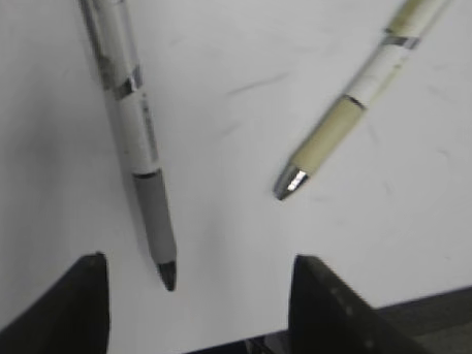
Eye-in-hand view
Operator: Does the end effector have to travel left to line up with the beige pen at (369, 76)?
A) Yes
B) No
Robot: B) No
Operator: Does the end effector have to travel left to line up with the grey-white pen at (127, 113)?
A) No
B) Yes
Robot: B) Yes
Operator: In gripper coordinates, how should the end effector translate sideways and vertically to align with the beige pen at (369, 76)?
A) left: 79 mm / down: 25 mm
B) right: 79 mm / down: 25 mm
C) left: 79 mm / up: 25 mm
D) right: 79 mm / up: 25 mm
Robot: D) right: 79 mm / up: 25 mm
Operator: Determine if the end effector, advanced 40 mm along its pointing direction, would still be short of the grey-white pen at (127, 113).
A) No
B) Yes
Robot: B) Yes
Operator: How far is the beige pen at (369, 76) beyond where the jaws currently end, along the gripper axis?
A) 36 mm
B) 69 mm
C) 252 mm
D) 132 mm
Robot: D) 132 mm
